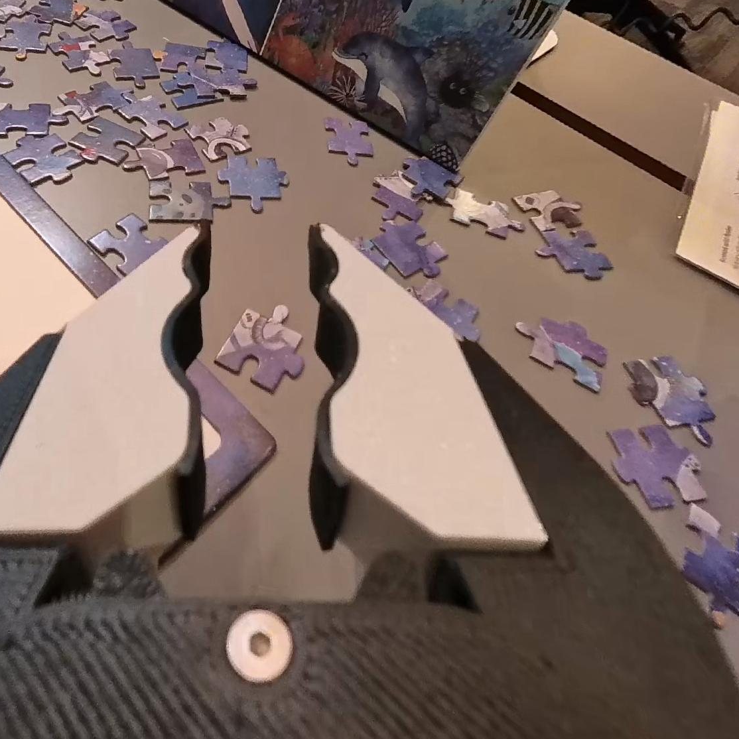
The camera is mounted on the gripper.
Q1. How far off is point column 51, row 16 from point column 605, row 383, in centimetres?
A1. The real-world distance between point column 605, row 383 and point column 51, row 16 is approximately 38 centimetres.

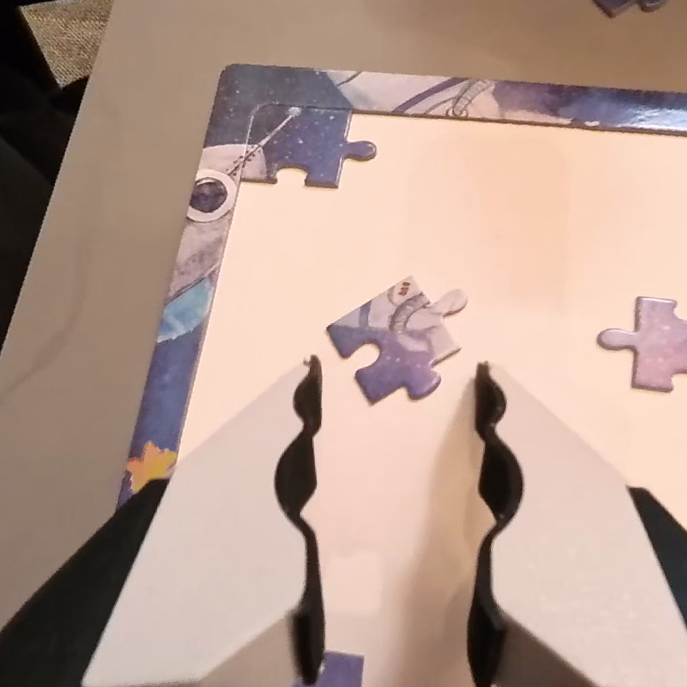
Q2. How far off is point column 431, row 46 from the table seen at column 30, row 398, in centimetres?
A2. The real-world distance between the table seen at column 30, row 398 and point column 431, row 46 is approximately 17 centimetres.

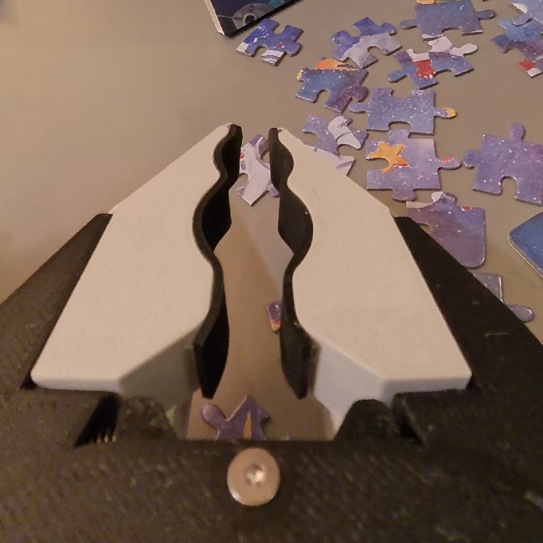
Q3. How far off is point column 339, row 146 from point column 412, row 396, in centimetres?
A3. The real-world distance between point column 412, row 396 and point column 339, row 146 is approximately 16 centimetres.

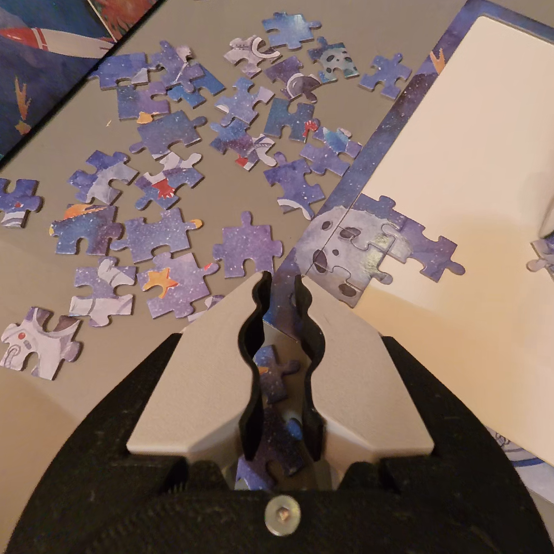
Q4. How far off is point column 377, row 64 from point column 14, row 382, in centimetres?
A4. The real-world distance between point column 14, row 382 and point column 377, row 64 is approximately 29 centimetres.

